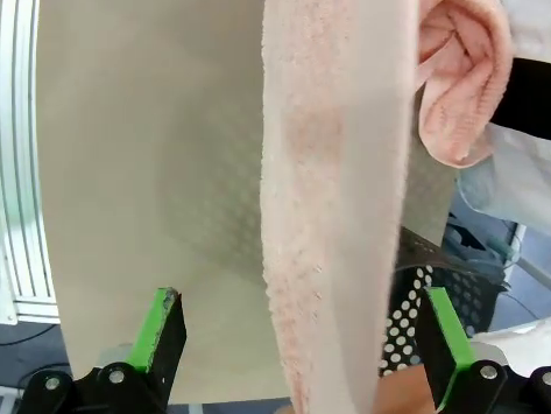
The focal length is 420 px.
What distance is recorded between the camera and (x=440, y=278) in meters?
0.555

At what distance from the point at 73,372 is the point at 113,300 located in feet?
0.564

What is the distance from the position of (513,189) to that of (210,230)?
0.437 m

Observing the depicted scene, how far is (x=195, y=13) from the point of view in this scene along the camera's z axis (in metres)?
0.453

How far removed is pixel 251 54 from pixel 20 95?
0.380 metres

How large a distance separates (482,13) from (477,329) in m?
0.399

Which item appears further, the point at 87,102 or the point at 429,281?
the point at 429,281

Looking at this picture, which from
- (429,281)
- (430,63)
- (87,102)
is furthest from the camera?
(429,281)

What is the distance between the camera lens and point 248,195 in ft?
1.805

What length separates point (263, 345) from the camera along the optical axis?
0.650 m

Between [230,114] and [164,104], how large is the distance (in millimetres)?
81

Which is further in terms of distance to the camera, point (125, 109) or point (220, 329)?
point (220, 329)

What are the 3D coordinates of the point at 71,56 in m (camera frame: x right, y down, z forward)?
(-0.244, -0.176, 0.439)

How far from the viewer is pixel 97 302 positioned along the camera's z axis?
1.847 ft

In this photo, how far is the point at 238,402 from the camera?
1866 millimetres

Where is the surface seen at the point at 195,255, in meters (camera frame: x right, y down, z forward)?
(-0.110, 0.067, 0.568)

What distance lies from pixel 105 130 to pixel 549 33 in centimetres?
57.3

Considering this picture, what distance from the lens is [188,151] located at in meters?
0.513

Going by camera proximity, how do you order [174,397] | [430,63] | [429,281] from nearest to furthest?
1. [430,63]
2. [429,281]
3. [174,397]

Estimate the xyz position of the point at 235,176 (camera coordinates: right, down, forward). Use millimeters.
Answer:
(-51, -39, 538)

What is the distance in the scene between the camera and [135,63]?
1.509 ft

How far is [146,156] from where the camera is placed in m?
0.504

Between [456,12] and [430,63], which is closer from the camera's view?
[456,12]
